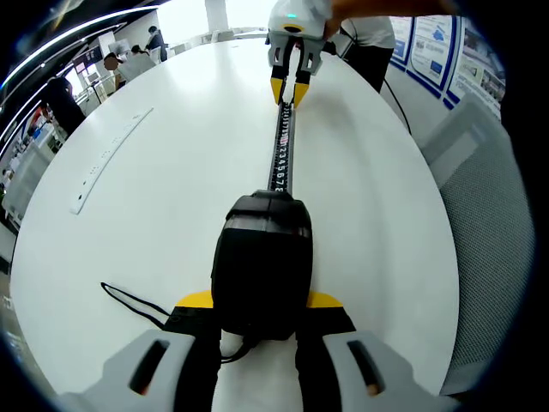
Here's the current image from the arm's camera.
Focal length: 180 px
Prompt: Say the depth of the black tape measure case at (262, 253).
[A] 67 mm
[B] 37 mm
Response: [A]

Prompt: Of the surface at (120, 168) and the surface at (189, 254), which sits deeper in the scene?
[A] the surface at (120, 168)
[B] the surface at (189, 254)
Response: [A]

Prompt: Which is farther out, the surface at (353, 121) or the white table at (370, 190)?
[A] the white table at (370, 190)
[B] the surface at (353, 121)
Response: [B]

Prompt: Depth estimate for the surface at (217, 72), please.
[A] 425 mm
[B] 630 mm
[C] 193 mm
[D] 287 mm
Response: [A]

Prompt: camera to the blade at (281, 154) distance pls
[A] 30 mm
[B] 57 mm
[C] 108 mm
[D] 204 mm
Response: [D]

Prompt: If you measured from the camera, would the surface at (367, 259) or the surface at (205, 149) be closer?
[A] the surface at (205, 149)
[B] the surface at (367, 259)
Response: [B]

